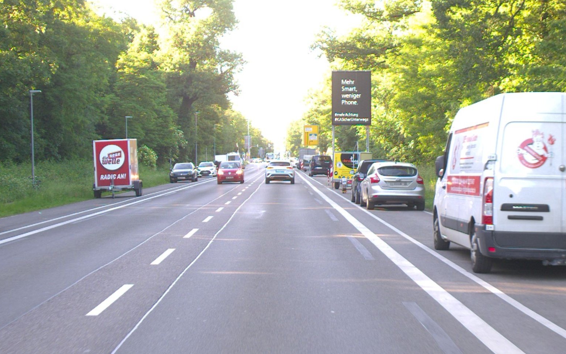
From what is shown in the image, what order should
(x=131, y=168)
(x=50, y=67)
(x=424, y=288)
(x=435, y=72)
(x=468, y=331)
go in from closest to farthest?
(x=468, y=331) < (x=424, y=288) < (x=131, y=168) < (x=435, y=72) < (x=50, y=67)

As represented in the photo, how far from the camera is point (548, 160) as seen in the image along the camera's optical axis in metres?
16.2

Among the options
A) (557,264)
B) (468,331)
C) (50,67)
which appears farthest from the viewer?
(50,67)

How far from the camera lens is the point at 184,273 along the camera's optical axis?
16871mm

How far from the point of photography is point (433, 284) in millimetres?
15658

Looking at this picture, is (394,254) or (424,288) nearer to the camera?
(424,288)

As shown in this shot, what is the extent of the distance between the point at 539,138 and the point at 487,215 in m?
1.24

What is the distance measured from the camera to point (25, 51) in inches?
3027

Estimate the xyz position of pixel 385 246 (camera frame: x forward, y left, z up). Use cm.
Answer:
(2205, -179, -121)

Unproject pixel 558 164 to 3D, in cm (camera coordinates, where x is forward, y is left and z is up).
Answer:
(1617, -355, 16)

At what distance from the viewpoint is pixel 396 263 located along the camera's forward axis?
18564 millimetres

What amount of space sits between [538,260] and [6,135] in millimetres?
63192

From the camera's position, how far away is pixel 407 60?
77898 mm

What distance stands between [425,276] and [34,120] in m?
64.8

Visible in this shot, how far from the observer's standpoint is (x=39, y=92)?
75221mm

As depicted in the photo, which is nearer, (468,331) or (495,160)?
(468,331)

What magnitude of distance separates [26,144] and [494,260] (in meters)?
61.9

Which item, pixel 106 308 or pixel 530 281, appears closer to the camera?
pixel 106 308

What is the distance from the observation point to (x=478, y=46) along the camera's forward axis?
178ft

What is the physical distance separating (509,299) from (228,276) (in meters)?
4.00

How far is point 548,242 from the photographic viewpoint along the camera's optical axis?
16105 millimetres

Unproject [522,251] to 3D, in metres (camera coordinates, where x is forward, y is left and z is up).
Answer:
(16.15, -3.07, -0.95)

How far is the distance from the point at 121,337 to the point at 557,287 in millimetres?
6821
